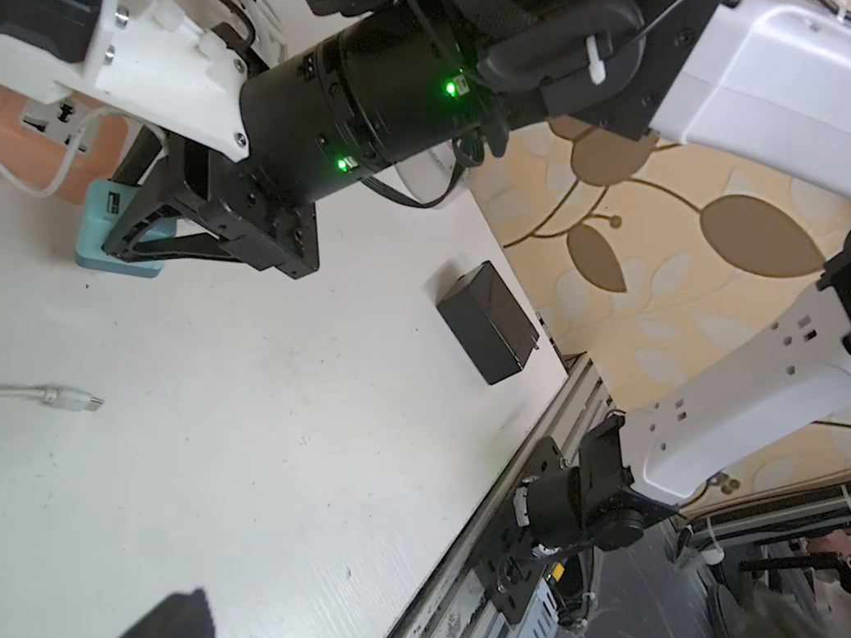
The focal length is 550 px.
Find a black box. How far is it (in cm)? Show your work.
Location: (491, 326)
Edges: (460, 279), (520, 369)
Apparent span = sqrt((520 - 460)^2 + (369 - 279)^2) = 108 px
True span ≈ 10.5 cm
Depth = focal length * true span / apparent span = 550 * 10.5 / 108 = 53.5 cm
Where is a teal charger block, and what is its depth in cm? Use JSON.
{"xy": [110, 197], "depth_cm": 28.9}
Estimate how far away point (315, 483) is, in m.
0.376
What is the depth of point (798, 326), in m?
0.352
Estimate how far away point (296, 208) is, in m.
0.282
